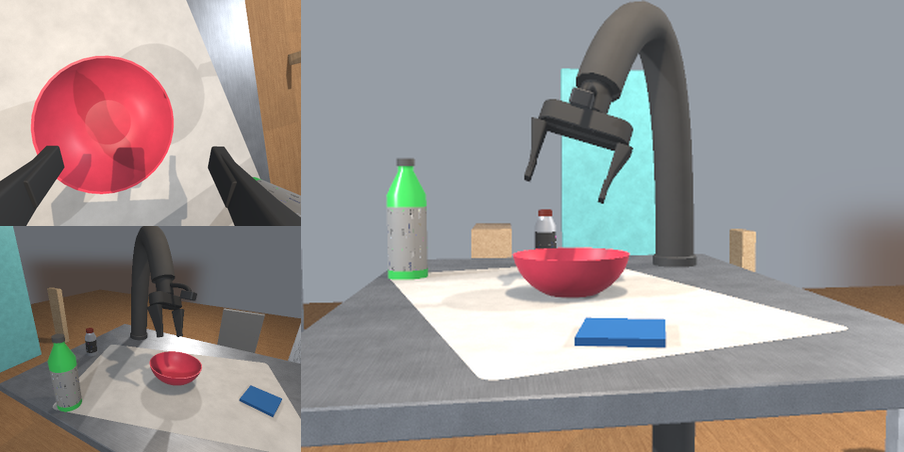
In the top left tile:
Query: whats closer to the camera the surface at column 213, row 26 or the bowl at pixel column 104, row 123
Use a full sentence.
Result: Comparing how far the surface at column 213, row 26 and the bowl at pixel column 104, row 123 are from the camera, the nearer is the bowl at pixel column 104, row 123.
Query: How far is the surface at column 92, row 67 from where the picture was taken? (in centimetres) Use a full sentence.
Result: The surface at column 92, row 67 sits 22.0 centimetres from the camera.
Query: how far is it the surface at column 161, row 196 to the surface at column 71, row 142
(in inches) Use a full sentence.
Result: A straight line from the surface at column 161, row 196 to the surface at column 71, row 142 would be 7.2 inches long.
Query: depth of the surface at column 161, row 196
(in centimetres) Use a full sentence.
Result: The camera sees the surface at column 161, row 196 at a depth of 29.5 centimetres.
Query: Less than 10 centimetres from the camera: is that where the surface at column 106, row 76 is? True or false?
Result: False.
